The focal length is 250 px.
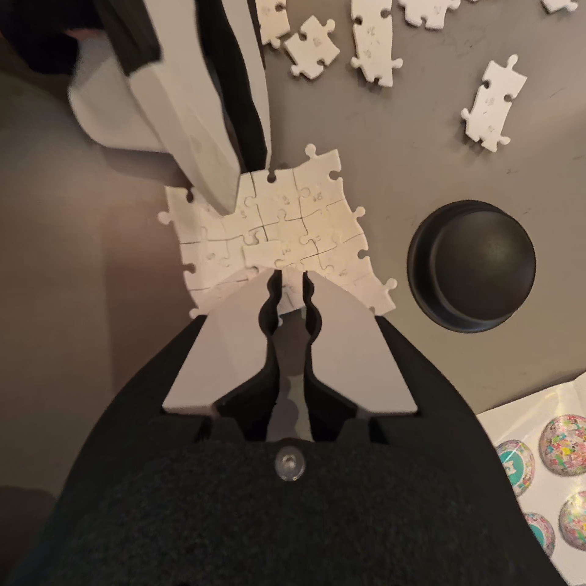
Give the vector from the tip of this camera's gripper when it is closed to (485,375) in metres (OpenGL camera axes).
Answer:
(0.137, -0.069, -0.032)

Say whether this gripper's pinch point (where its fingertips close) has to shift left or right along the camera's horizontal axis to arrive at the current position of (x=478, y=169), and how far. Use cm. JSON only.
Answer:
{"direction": "right", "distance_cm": 13.1}

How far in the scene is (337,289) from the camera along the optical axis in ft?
0.36

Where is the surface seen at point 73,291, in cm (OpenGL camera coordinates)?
(-13.0, 0.1, -14.6)

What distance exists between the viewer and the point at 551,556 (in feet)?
0.59

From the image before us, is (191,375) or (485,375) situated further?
(485,375)

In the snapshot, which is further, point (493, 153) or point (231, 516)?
point (493, 153)

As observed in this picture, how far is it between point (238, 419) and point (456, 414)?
5.7 cm

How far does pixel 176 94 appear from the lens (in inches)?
3.11

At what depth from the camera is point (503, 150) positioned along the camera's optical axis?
17.4 centimetres

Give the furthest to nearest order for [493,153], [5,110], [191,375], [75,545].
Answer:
[493,153]
[5,110]
[191,375]
[75,545]

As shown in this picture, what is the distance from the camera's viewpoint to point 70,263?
146 millimetres

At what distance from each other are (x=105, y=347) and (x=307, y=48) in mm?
224

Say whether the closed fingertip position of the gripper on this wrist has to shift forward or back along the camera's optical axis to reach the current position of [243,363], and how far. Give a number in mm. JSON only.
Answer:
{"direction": "back", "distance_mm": 69}

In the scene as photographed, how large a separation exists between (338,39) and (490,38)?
0.11 meters

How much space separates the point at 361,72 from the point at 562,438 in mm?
293

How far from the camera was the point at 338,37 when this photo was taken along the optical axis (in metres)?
0.16

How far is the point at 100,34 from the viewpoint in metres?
0.08

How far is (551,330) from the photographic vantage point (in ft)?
0.59

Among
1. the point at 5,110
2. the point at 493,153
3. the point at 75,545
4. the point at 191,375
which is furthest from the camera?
the point at 493,153

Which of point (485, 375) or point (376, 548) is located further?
point (485, 375)

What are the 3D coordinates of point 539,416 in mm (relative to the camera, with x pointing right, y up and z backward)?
(177, -89, -177)

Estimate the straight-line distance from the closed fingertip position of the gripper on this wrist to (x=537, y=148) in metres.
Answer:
0.20

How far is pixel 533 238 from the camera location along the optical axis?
0.18 m

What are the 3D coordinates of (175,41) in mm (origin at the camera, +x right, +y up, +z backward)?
(-36, 78, -76)

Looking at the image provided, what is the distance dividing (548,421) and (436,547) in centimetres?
21.9

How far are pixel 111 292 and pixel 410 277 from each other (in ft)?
0.62
